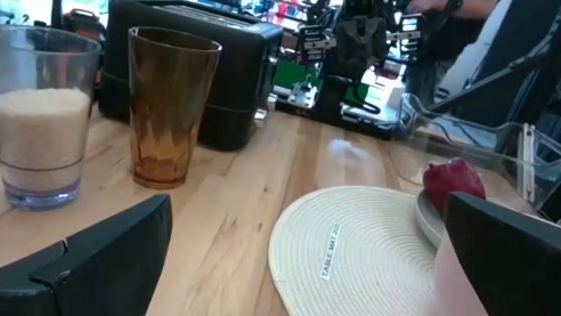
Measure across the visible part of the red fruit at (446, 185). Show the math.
Real span ≈ 6.8 cm
Endpoints: (425, 194), (477, 173)
Span in pixels = √((477 - 425)² + (194 - 173)²) = 56 px
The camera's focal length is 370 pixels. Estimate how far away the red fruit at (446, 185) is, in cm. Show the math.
Depth = focal length × real span / span in pixels = 370 × 6.8 / 56 = 44.9 cm
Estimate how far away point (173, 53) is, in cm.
34.4
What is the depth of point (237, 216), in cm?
40.1
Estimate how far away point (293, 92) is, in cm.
85.8
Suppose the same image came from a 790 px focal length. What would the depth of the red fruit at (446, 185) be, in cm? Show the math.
Depth = focal length × real span / span in pixels = 790 × 6.8 / 56 = 95.9 cm
